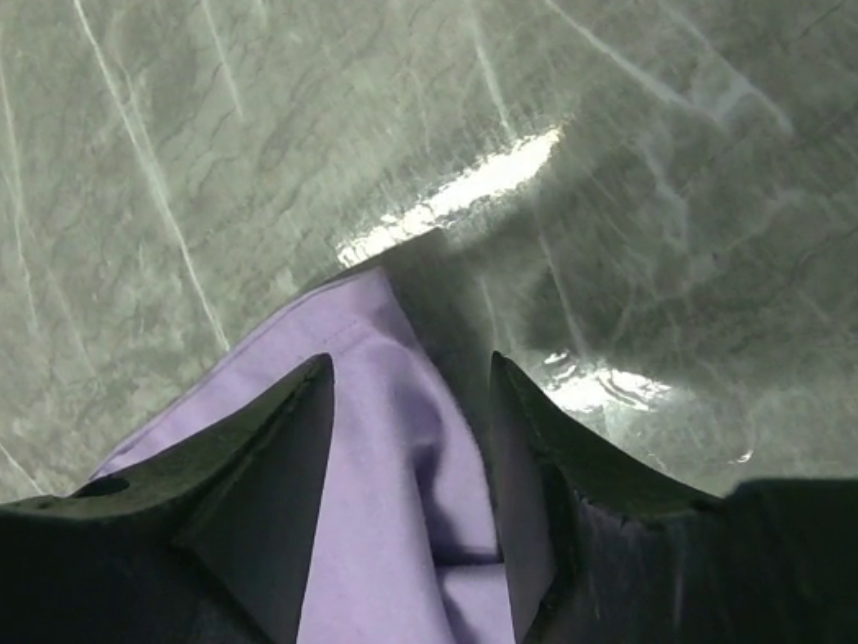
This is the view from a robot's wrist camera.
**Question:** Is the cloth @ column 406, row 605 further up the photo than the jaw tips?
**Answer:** no

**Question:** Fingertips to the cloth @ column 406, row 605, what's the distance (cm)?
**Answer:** 9.1 cm

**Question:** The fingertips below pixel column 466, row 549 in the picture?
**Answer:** no

